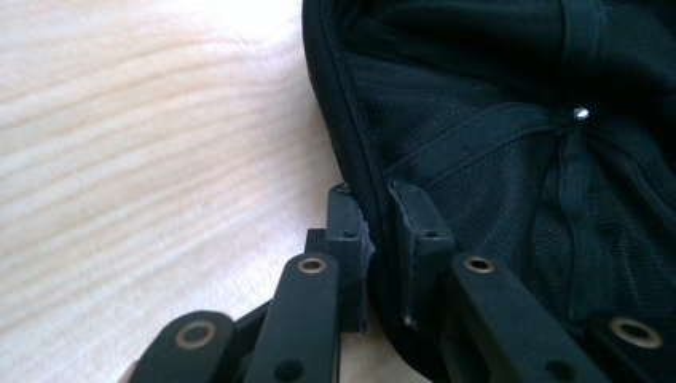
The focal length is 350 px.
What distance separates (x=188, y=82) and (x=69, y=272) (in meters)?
0.08

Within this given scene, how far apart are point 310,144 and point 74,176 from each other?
0.260 feet

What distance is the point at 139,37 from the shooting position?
0.14 meters

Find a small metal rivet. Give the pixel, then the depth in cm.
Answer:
(582, 112), 15.2 cm

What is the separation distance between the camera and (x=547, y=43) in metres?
0.14

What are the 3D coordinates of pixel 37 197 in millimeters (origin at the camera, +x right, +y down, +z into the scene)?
(-93, 2, 107)

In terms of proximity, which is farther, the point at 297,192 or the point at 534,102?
the point at 534,102

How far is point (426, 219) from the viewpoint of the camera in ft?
0.26

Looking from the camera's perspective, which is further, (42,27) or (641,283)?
(42,27)

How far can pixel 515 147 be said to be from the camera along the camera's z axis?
13.0 cm

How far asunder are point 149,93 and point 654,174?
0.647ft

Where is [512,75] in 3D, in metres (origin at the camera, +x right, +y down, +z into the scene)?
(0.077, -0.051, 0.152)

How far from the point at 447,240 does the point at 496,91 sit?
104 mm

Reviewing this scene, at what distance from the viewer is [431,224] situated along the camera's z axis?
0.08 metres

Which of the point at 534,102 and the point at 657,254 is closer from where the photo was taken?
the point at 657,254

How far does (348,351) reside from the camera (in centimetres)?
10.2

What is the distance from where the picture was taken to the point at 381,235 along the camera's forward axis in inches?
3.45

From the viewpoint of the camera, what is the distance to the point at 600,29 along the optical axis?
13.6cm
